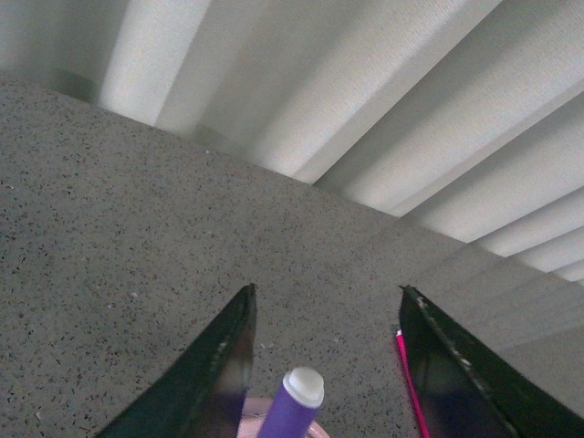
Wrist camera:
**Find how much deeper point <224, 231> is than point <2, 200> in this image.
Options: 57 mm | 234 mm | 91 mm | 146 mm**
91 mm

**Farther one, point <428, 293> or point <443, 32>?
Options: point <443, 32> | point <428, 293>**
point <428, 293>

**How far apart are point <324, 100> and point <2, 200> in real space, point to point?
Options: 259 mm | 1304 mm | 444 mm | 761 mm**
259 mm

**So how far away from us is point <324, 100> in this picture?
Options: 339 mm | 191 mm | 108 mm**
339 mm

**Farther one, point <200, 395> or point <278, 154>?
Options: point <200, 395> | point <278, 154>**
point <278, 154>

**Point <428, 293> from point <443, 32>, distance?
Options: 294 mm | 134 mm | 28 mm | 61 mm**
294 mm

